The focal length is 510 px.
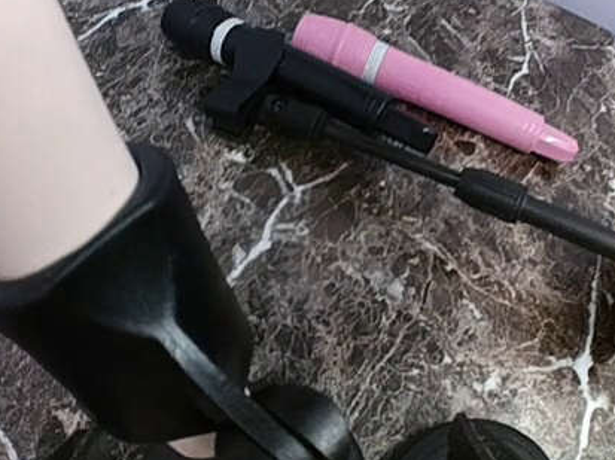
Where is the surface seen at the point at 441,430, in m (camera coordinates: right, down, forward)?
(0.070, 0.104, 0.245)

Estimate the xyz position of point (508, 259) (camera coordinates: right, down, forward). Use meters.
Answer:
(0.132, 0.021, 0.319)

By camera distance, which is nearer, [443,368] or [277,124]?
[443,368]

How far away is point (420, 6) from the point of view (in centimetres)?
46.2

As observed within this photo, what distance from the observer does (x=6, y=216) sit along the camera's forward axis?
0.062 meters

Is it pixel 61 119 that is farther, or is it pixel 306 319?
pixel 306 319

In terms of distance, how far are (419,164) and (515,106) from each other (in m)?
0.113

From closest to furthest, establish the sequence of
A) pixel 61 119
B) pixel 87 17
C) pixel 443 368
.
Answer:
pixel 61 119
pixel 443 368
pixel 87 17

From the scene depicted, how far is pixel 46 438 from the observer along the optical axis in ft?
0.762

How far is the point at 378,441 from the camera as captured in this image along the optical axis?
254 millimetres

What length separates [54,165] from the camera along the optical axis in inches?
2.48

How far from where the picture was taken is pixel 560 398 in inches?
10.72

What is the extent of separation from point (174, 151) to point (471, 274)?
0.697ft

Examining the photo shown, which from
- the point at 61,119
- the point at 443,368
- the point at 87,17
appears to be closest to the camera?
the point at 61,119

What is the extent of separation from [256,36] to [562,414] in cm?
31.8

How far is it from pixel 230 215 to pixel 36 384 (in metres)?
0.156

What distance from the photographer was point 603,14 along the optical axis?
0.542 meters

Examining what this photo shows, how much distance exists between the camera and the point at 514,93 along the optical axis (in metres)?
0.408

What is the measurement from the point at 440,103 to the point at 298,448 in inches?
12.83

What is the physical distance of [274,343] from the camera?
0.277 m

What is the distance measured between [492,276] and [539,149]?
11.3cm

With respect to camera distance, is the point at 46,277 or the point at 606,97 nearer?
the point at 46,277

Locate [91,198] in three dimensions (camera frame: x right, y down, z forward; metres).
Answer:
(-0.031, -0.004, 0.068)
